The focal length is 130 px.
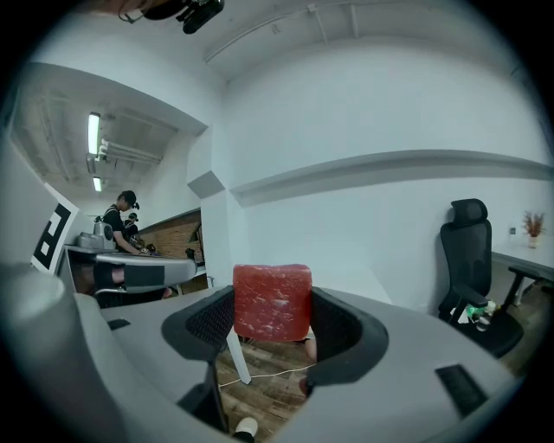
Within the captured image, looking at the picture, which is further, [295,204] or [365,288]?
[295,204]

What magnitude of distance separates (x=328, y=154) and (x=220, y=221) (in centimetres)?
96.8

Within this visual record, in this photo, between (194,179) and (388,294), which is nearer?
(388,294)

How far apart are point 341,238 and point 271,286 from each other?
0.855 m

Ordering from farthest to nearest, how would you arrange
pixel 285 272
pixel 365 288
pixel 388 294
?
pixel 388 294, pixel 365 288, pixel 285 272

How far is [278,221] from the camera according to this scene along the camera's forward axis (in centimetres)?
103.2

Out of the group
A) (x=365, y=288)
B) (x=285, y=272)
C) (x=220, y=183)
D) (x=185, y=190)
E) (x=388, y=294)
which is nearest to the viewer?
(x=285, y=272)

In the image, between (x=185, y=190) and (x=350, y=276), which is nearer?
(x=350, y=276)

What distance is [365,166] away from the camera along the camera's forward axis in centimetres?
74.8

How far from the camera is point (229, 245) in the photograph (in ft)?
3.350

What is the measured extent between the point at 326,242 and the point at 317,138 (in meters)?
0.702

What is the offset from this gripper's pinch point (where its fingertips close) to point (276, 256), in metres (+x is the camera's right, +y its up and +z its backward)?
(0.004, -0.234, -0.933)

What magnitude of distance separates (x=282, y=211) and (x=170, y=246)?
2.228 m

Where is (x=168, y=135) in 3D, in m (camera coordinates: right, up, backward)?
(-2.109, 1.670, -1.831)

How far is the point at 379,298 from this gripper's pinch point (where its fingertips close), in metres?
0.610

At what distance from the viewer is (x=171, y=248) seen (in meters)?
1.909

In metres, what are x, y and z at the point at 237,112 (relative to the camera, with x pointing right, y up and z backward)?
(-0.390, 1.077, -1.053)

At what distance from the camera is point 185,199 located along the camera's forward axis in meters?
1.455

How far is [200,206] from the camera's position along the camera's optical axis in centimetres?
130.8

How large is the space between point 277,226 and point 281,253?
0.733 ft

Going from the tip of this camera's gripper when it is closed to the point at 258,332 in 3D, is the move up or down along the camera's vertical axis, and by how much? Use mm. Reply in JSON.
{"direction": "down", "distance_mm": 44}

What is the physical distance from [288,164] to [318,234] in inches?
20.73

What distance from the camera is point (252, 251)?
3.754 feet

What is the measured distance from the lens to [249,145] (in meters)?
0.976

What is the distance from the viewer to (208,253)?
1155mm

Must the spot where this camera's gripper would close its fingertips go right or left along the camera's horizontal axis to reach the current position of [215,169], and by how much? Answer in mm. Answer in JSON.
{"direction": "left", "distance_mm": 490}

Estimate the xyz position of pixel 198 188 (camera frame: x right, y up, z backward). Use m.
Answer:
(-0.731, 0.309, -1.099)
